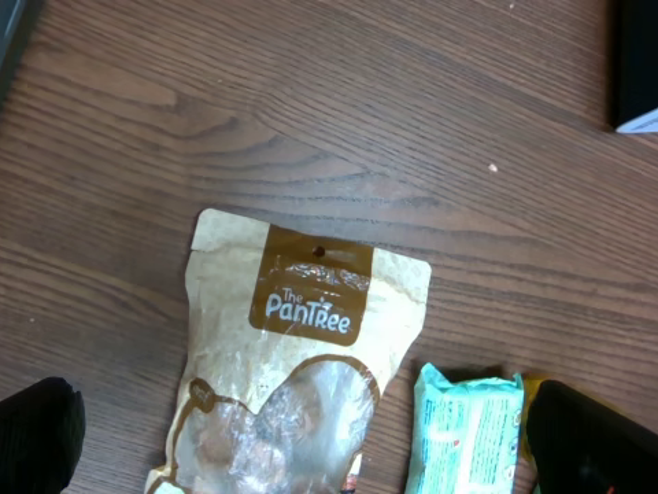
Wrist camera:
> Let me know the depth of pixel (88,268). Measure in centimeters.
26.9 cm.
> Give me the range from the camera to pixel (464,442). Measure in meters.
0.300 m.
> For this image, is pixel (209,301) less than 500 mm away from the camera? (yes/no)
Yes.
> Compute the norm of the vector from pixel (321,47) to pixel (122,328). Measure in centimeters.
22.3 cm.
